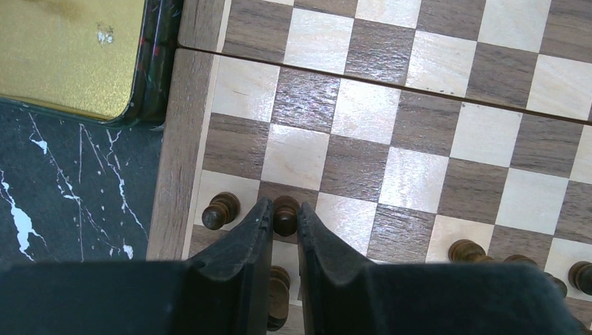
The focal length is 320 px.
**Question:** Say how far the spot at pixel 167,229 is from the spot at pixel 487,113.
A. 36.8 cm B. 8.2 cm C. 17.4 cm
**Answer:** C. 17.4 cm

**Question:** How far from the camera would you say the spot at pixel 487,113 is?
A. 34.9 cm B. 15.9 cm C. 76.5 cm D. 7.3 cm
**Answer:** B. 15.9 cm

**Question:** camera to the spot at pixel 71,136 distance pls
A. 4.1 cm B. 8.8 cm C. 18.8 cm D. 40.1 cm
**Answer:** C. 18.8 cm

